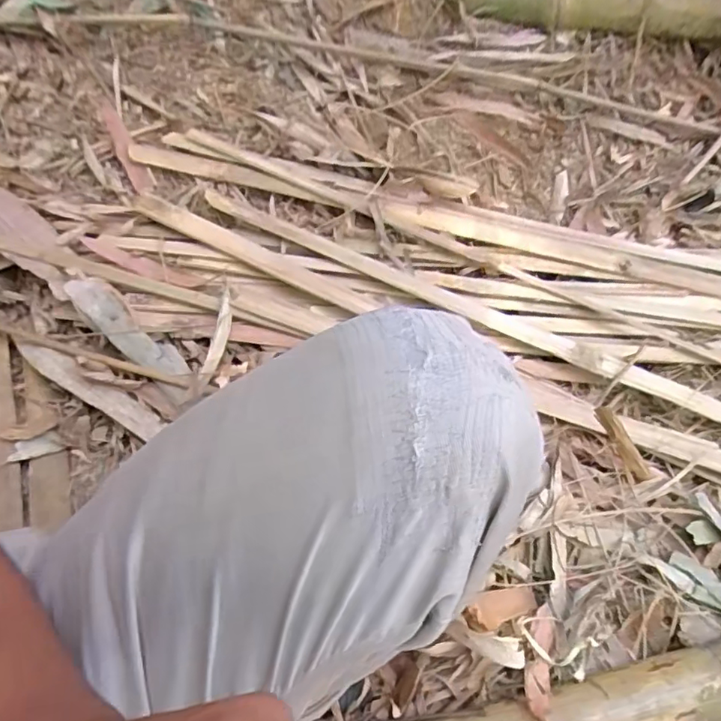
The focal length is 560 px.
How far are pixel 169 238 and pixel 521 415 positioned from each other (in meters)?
0.570

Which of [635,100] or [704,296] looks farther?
[635,100]

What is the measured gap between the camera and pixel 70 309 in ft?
2.071

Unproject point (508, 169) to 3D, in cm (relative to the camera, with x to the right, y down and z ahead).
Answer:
(21.4, -27.3, 81.2)

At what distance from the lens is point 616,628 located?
0.565m

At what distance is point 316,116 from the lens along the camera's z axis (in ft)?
2.646

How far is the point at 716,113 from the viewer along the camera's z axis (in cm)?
84.8

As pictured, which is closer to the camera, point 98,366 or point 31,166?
point 98,366

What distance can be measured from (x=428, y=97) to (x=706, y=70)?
0.439m

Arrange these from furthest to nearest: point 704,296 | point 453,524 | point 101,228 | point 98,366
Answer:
point 704,296, point 101,228, point 98,366, point 453,524

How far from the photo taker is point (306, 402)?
236mm

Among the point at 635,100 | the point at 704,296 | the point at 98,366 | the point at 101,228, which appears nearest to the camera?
the point at 98,366

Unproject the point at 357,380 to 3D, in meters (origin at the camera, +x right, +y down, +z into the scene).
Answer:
(-0.001, 0.008, 0.225)

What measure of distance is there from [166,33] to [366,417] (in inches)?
31.89

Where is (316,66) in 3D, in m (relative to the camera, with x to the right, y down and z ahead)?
(-0.061, -0.416, 0.818)

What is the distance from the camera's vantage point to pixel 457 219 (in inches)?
29.34

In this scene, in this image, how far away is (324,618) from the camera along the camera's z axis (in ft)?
0.761

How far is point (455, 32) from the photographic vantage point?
85.2 centimetres

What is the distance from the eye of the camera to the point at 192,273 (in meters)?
0.676

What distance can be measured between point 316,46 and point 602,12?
1.390ft

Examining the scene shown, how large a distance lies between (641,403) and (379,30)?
0.648m

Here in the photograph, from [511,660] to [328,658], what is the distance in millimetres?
282

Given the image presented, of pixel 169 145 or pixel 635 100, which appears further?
pixel 635 100
